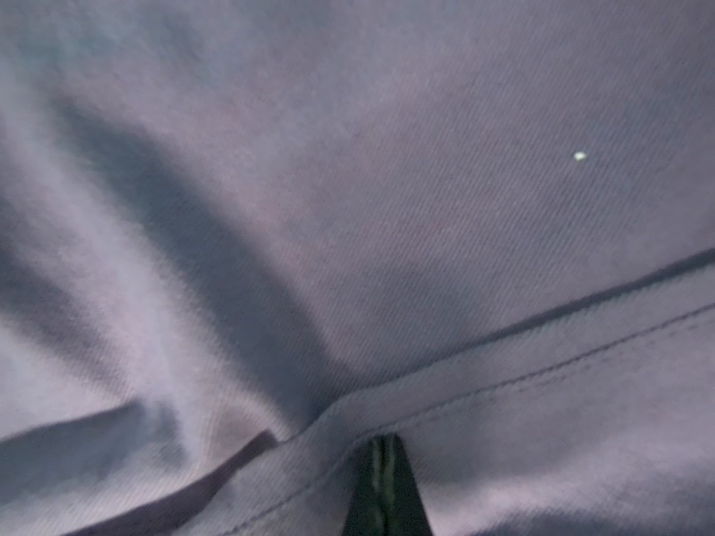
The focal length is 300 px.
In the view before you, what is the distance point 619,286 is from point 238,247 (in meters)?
0.11

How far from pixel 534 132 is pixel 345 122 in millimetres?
53

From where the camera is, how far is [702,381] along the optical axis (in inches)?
3.01

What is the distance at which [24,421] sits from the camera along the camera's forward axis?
0.11 m

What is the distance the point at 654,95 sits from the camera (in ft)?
0.25

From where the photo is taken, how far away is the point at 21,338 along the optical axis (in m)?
0.10

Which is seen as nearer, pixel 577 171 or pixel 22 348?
pixel 577 171

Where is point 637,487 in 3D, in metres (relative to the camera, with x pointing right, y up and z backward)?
(0.084, -0.062, -0.082)

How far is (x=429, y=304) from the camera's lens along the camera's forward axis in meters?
0.09

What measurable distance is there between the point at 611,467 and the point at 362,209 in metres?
0.10

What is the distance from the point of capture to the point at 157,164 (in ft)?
0.30

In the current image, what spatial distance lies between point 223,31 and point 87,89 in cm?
4.1

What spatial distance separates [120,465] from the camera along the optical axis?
0.307ft

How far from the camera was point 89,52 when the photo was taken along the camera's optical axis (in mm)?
91

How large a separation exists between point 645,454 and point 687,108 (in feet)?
0.30

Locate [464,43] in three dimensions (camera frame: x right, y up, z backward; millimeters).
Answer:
(29, 57, -81)

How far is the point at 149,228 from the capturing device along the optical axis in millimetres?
90

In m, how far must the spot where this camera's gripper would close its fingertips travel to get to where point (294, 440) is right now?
0.03

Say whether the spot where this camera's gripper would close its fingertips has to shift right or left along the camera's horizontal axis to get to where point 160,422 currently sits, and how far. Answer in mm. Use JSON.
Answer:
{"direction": "left", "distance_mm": 66}

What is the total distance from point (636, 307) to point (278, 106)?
4.51 inches

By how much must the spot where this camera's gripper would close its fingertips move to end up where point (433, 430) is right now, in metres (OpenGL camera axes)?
(0.018, 0.004, 0.000)

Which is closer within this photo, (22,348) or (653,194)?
(653,194)

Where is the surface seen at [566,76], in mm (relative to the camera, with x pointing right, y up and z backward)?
(56, 48, -78)
